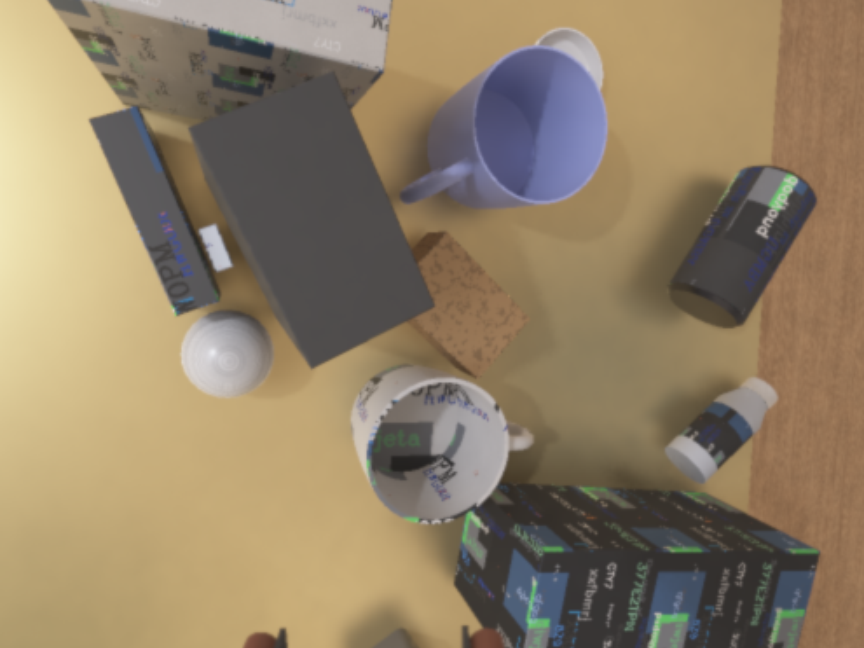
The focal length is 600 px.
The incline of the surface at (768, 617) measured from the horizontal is 0 degrees.
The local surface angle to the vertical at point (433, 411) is 90 degrees.
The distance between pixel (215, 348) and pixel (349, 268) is 15 centimeters.
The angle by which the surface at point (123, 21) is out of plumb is 0 degrees.
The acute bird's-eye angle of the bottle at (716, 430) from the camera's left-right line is 37 degrees.
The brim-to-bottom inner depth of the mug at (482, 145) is 9 centimeters.
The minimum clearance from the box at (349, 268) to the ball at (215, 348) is 1 centimeter.
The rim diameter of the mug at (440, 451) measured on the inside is 9 centimeters.
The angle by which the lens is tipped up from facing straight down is 20 degrees.
